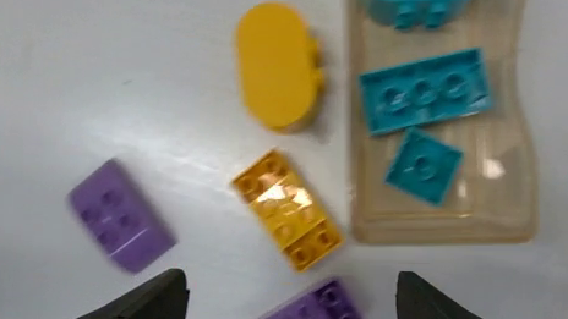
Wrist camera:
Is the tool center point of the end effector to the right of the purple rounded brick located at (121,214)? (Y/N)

Y

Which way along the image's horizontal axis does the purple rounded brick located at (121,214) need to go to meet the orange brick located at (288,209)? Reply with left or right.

right

